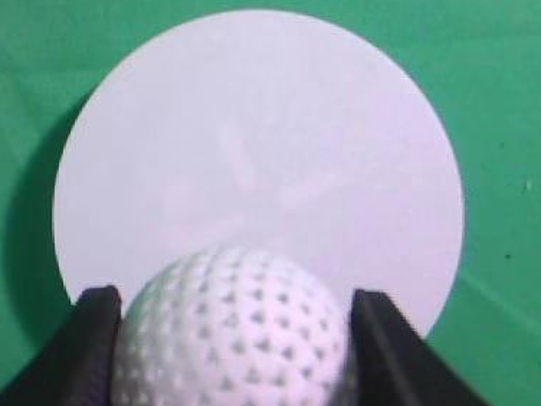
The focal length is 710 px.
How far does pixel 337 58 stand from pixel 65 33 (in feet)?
0.293

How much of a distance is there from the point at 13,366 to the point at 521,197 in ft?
0.540

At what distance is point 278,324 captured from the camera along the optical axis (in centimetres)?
10.2

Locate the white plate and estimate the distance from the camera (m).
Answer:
(256, 161), 0.217 m

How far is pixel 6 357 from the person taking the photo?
222 mm

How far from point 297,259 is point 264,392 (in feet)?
0.392

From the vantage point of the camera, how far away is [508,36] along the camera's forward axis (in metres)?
0.223

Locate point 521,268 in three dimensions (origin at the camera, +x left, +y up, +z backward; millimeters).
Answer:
(-75, -19, -219)

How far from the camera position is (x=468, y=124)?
222mm

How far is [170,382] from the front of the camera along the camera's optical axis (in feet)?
0.326

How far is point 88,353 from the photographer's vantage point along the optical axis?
0.094m

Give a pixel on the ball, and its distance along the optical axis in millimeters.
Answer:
(236,393), 97 millimeters

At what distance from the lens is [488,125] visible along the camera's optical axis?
0.222 m

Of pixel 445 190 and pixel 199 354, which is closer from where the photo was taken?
pixel 199 354

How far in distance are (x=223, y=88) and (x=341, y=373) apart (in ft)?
0.425

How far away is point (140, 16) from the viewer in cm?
22.7

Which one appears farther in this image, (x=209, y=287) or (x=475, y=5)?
(x=475, y=5)

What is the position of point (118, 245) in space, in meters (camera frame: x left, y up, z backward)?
(0.046, -0.013, -0.214)

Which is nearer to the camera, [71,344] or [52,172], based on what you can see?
[71,344]
